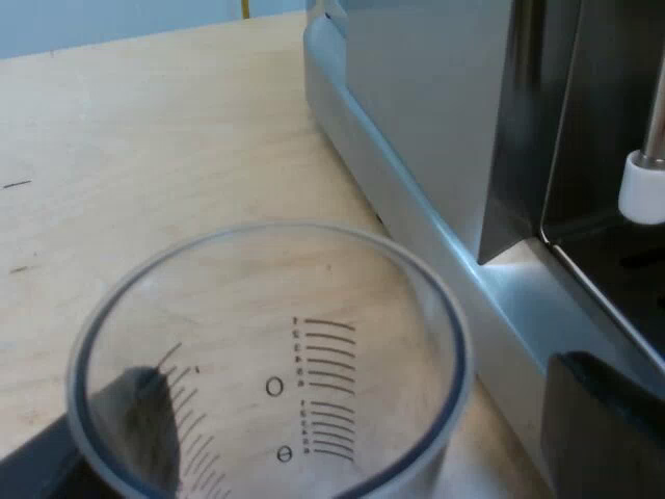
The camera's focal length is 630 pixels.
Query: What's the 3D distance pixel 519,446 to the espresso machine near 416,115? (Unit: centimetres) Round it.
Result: approx. 11 centimeters
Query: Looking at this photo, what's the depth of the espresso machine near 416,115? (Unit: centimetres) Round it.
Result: approx. 20 centimeters
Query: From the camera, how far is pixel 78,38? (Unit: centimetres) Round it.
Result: approx. 82 centimeters
